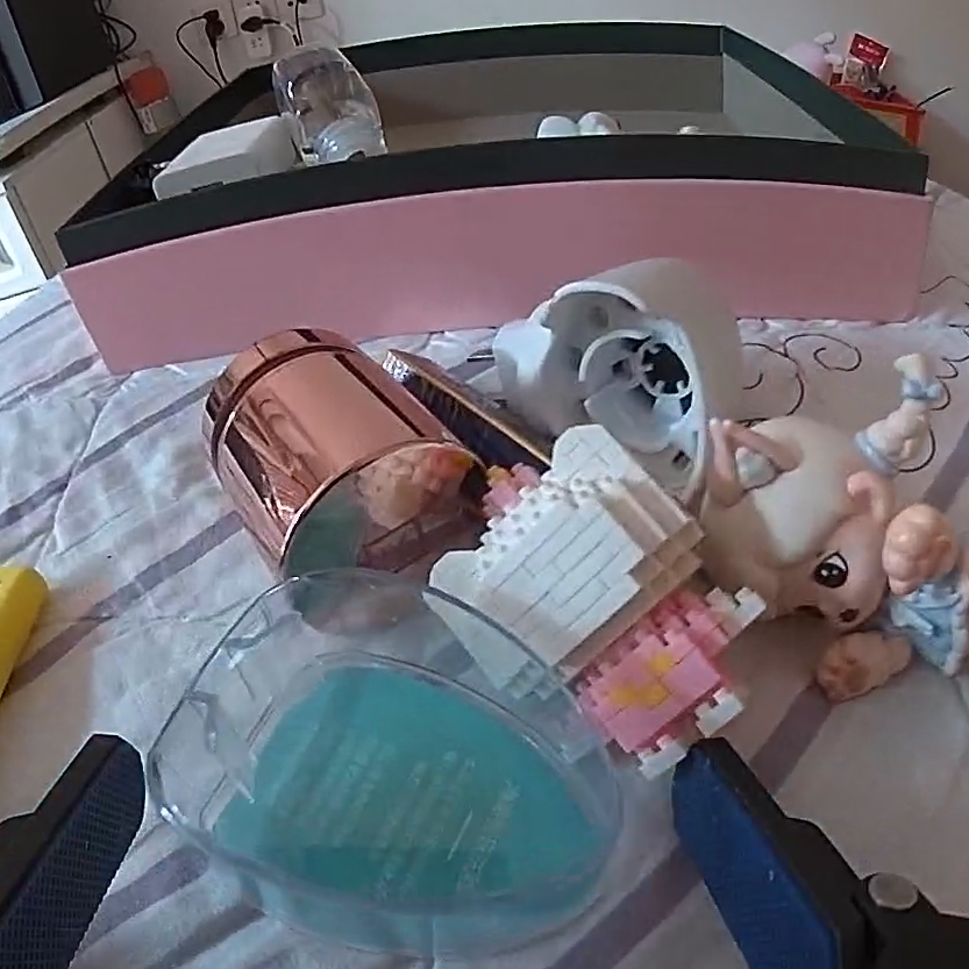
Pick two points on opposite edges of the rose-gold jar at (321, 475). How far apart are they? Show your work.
Physical span ≈ 4.1 cm
Edges: (257, 540), (406, 391)
Span in pixels = √((406 − 257)² + (540 − 391)²) = 211 px
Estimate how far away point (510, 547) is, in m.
0.115
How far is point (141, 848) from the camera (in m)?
0.119
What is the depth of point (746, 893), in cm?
8.1
